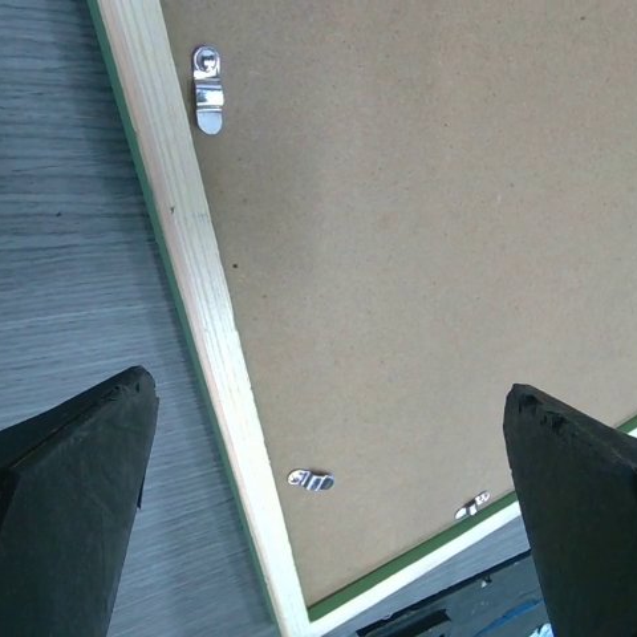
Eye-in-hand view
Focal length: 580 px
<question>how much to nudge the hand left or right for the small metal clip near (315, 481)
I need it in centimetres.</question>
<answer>1.0 cm left</answer>
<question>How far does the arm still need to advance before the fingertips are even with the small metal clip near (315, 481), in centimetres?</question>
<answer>roughly 2.8 cm</answer>
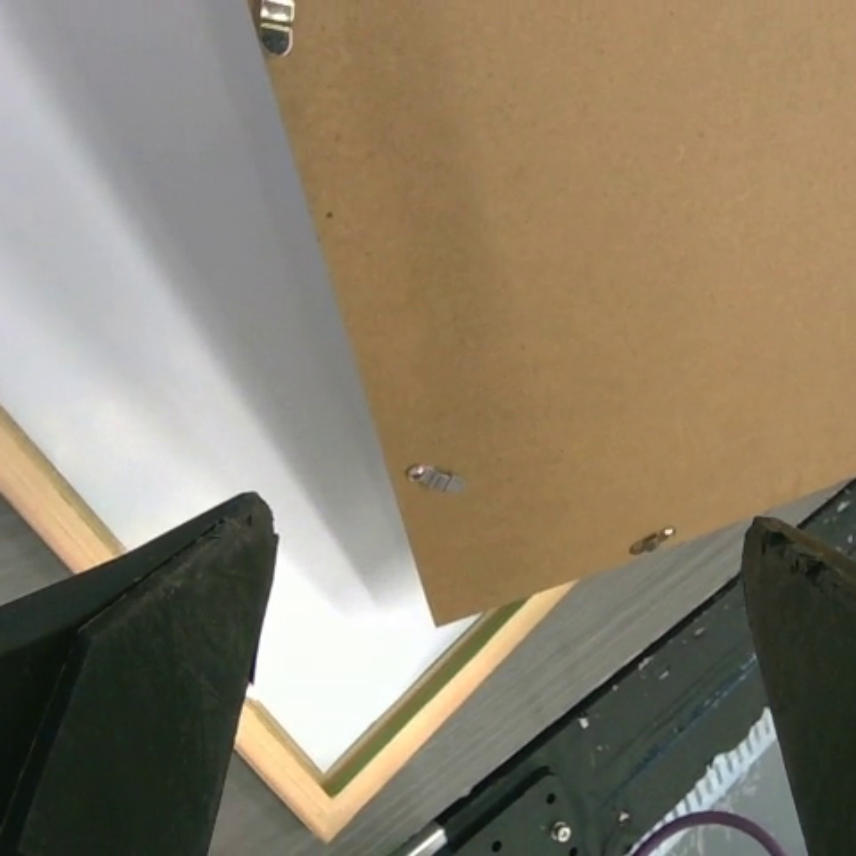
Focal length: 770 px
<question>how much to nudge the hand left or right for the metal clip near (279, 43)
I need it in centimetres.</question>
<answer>5.9 cm left</answer>
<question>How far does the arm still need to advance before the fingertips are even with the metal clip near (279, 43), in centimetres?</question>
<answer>roughly 11.6 cm</answer>
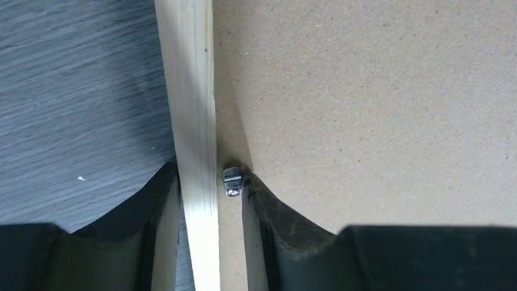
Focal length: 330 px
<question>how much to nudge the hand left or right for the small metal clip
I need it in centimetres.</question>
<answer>0.9 cm right</answer>
